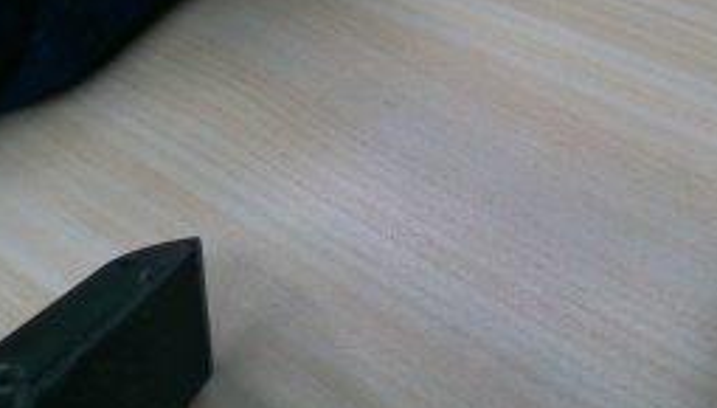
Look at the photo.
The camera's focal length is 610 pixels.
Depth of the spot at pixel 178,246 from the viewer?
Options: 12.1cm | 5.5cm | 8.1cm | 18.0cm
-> 8.1cm
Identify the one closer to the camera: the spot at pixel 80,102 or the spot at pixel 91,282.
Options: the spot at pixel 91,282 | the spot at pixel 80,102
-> the spot at pixel 91,282
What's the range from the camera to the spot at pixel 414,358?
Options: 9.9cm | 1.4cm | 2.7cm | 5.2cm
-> 9.9cm
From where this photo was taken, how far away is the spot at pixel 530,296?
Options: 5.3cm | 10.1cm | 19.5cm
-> 10.1cm
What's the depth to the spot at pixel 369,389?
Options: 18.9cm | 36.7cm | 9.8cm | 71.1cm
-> 9.8cm
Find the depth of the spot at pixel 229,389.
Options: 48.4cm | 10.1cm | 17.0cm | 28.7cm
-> 10.1cm
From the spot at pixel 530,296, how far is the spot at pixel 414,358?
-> 2.2cm
